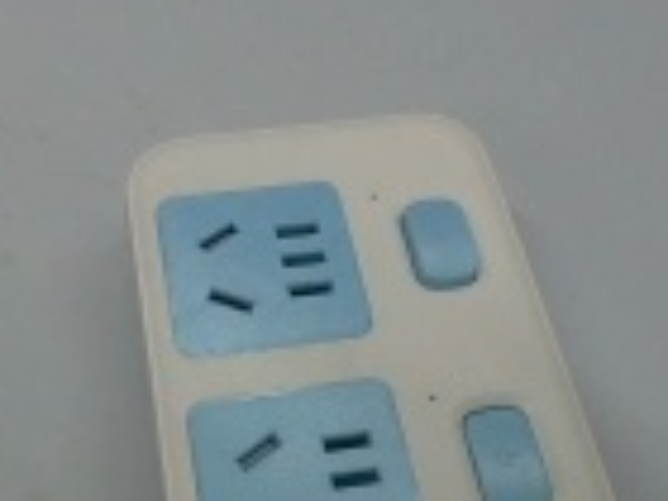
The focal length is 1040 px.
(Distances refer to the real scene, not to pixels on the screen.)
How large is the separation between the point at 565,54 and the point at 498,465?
0.436ft

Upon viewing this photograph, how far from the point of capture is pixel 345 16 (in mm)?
266

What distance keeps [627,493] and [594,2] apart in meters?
0.136

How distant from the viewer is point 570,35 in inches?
10.64

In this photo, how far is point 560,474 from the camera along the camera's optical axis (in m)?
0.169

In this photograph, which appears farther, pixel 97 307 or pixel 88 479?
pixel 97 307

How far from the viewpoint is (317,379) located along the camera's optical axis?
17.3 centimetres

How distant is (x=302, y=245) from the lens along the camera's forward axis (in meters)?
0.188

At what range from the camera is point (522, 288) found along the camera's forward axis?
0.618ft

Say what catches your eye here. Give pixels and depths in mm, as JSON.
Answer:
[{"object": "power strip", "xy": [365, 489], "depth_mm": 163}]

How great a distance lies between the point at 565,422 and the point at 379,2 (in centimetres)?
13.6

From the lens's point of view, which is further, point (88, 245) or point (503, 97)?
point (503, 97)

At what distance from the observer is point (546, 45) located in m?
0.267

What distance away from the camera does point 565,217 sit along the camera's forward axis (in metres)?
0.236

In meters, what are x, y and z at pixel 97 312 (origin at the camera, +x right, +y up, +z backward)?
(-0.049, -0.013, -0.209)

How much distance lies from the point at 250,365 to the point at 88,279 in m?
0.056

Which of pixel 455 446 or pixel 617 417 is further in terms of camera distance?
pixel 617 417

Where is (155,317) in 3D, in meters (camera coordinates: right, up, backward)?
(-0.031, -0.012, -0.177)
